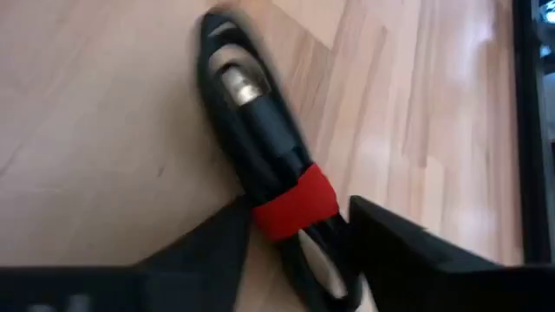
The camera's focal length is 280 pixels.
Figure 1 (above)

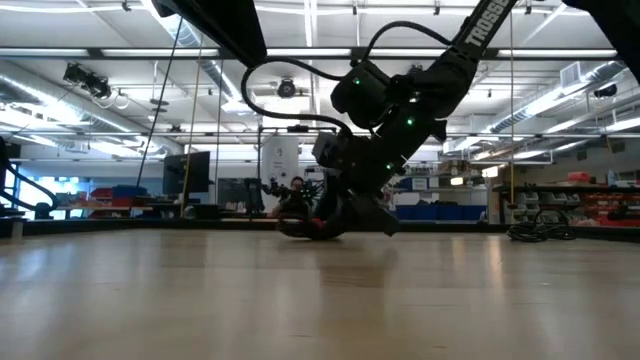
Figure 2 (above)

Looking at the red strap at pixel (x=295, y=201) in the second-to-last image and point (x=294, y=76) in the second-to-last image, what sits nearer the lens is the red strap at pixel (x=295, y=201) in the second-to-last image.
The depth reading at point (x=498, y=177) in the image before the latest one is 24.5 centimetres.
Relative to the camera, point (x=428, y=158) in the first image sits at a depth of 18.6 centimetres.
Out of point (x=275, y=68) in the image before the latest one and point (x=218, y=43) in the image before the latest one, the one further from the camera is point (x=275, y=68) in the image before the latest one.
